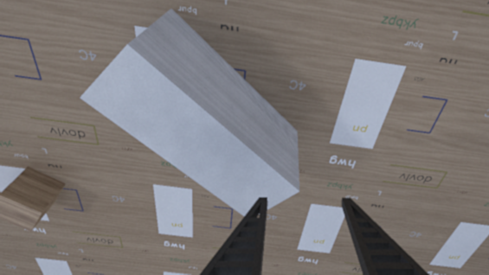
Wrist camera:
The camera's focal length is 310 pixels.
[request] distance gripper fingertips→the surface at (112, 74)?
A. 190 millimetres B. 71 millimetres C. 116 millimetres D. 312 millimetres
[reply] C
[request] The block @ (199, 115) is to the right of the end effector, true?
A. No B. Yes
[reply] A
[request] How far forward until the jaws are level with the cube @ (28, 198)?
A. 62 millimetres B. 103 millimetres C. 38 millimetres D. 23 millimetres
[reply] B
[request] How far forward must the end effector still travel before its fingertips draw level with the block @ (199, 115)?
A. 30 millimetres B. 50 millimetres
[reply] A
